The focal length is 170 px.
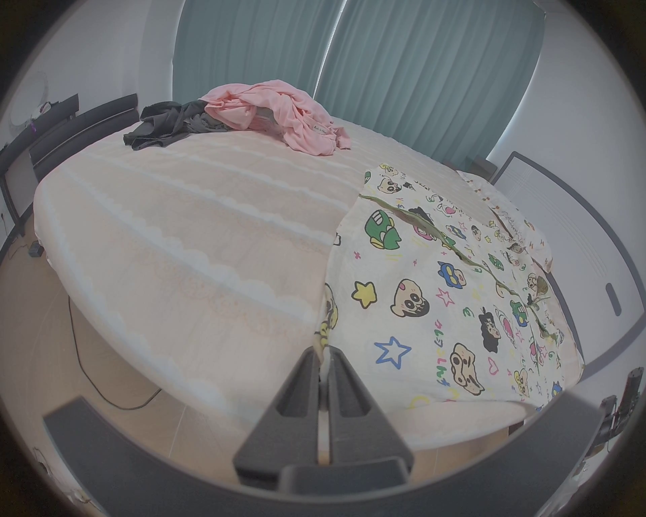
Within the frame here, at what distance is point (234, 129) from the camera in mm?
359

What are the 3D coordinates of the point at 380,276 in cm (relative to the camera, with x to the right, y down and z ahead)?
(5.1, 1.6, 15.0)

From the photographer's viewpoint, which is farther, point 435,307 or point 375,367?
point 435,307

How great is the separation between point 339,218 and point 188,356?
0.19 meters

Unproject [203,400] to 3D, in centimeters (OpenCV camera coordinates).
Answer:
(-7.1, 8.5, 7.3)

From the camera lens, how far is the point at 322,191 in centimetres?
23.6

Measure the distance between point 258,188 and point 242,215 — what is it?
6.1 centimetres

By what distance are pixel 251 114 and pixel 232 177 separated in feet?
0.89

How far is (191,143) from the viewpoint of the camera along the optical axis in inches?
10.23

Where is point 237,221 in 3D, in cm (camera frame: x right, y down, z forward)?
(-8.3, -3.5, 15.7)

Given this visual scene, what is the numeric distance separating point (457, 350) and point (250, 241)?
20.5cm

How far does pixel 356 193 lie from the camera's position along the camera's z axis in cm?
25.7

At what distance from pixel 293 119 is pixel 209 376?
42.5 centimetres

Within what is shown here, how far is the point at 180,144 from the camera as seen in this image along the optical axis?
0.820 ft

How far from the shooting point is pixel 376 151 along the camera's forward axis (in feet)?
1.73

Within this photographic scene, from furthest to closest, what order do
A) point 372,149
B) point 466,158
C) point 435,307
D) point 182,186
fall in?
point 466,158 → point 372,149 → point 182,186 → point 435,307

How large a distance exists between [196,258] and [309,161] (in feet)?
0.89

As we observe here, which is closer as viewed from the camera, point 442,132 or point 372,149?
point 372,149

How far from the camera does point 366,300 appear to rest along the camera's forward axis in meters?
0.13

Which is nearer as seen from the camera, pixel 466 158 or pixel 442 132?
pixel 442 132

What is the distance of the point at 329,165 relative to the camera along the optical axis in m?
0.32

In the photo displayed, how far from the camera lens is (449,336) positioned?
0.407 ft

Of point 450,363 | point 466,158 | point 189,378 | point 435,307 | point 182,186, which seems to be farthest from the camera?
point 466,158
